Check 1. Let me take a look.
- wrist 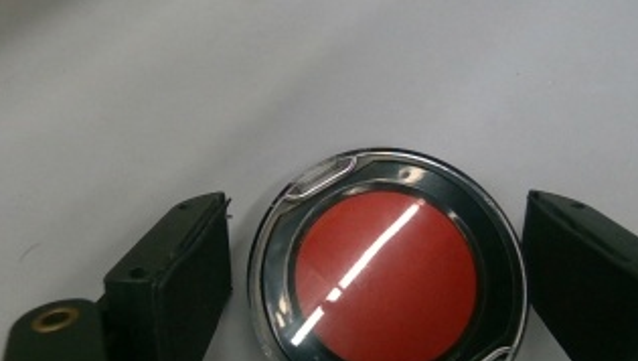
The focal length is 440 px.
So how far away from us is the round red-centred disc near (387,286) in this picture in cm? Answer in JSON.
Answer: {"result_cm": 9.5}
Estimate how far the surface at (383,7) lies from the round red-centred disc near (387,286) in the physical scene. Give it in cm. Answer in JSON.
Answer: {"result_cm": 9.1}
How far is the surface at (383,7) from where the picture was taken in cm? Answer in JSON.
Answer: {"result_cm": 14.0}
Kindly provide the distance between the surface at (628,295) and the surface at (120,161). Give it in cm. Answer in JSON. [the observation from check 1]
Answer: {"result_cm": 11.6}
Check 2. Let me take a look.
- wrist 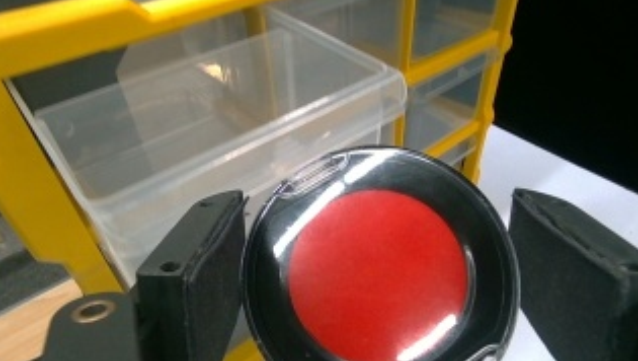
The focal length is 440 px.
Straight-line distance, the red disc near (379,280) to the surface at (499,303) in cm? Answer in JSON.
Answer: {"result_cm": 2.1}
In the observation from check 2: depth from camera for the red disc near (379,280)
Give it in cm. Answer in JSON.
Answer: {"result_cm": 8.0}
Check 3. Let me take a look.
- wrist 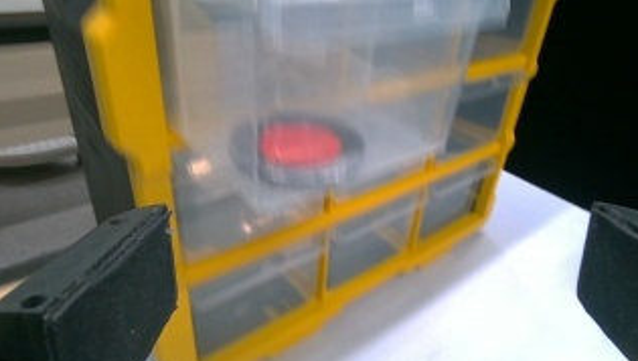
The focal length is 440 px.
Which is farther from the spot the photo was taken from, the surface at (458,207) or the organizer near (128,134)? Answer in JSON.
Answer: {"result": "surface at (458,207)"}
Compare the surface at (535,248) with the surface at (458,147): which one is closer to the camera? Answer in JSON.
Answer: {"result": "surface at (458,147)"}
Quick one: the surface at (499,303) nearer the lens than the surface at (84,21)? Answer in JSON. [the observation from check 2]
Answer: {"result": true}
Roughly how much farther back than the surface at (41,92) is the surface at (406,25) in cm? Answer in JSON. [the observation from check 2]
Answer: {"result_cm": 13.0}
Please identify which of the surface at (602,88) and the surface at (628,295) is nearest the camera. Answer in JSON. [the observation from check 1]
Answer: {"result": "surface at (628,295)"}
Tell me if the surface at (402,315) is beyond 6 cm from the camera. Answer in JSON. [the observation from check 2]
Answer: {"result": true}
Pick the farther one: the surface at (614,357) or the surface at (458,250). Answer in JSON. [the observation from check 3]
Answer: {"result": "surface at (458,250)"}
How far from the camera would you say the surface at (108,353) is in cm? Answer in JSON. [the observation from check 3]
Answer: {"result_cm": 7.1}
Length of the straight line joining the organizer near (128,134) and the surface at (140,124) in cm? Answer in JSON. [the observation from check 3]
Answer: {"result_cm": 0.7}
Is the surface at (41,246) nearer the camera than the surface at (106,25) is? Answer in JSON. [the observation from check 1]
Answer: {"result": true}
